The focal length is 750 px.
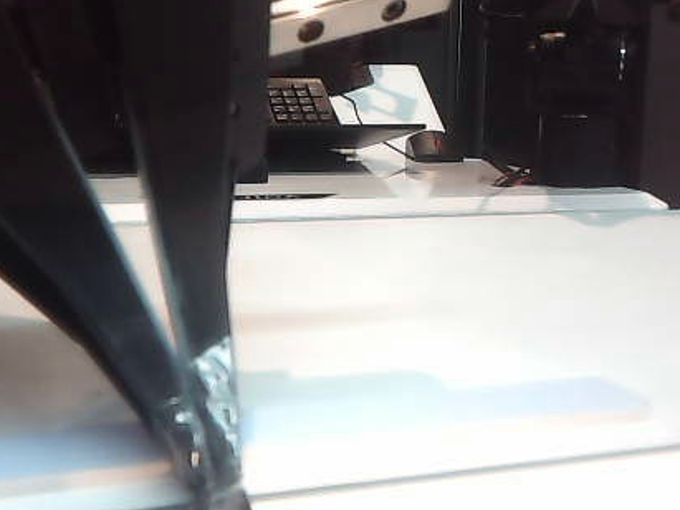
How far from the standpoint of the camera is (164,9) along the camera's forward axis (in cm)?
10.1

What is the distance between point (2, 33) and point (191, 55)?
0.083 feet

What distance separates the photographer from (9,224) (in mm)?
107

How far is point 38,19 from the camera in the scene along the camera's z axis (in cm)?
10.2

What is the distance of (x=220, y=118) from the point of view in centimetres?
11.1

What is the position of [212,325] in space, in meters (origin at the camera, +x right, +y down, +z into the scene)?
(-0.020, 0.011, 0.118)

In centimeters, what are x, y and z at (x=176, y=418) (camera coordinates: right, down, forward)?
(-2.5, 2.5, 11.3)

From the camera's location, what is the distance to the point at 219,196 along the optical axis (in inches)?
4.48

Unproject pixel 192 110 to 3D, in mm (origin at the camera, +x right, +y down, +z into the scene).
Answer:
(-22, -21, 109)

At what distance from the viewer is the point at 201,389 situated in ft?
0.377

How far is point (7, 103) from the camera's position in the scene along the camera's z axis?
0.101m

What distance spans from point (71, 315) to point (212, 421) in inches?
1.06

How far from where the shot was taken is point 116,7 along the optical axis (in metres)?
0.099

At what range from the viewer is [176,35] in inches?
4.07
